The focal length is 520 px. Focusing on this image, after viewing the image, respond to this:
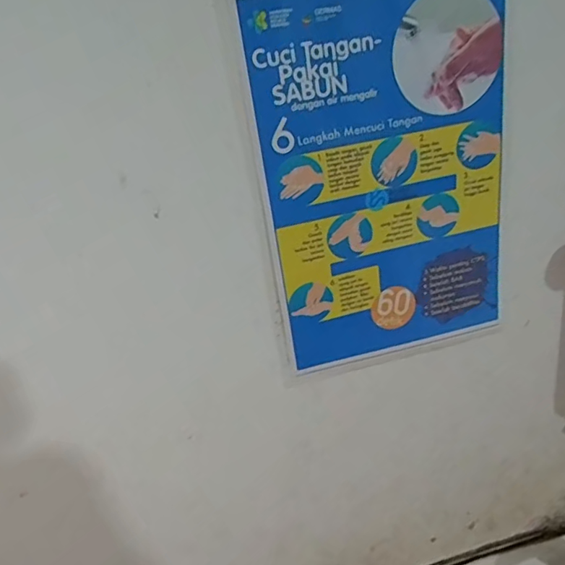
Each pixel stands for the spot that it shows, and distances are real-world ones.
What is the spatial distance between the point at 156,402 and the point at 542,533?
49.3 cm

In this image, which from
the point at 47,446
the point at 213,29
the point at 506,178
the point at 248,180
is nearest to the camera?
the point at 213,29

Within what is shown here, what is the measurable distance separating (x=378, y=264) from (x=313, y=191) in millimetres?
87

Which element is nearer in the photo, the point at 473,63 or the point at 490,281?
the point at 473,63

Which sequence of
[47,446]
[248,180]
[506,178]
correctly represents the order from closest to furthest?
[248,180]
[47,446]
[506,178]

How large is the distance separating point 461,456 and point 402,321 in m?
0.198

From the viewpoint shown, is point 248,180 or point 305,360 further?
point 305,360

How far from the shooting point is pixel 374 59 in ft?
1.180

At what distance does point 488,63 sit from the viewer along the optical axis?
37.9cm

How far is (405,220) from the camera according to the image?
0.413 metres

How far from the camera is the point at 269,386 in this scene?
1.468 ft

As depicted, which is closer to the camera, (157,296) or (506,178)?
(157,296)

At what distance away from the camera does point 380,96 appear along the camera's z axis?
14.61 inches

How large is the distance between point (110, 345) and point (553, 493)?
20.34 inches

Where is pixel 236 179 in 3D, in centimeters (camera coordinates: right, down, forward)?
(-3.3, -7.5, 37.9)

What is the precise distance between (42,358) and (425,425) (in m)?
0.351

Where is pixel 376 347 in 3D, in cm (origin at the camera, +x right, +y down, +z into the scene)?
(8.1, 5.6, 45.2)

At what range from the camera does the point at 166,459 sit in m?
0.451

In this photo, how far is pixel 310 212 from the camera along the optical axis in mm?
387

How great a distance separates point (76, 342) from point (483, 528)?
49.1cm

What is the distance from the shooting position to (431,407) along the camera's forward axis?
0.509 meters

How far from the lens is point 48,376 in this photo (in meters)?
0.397

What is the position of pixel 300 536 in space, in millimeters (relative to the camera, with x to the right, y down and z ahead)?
(19, 253, 529)
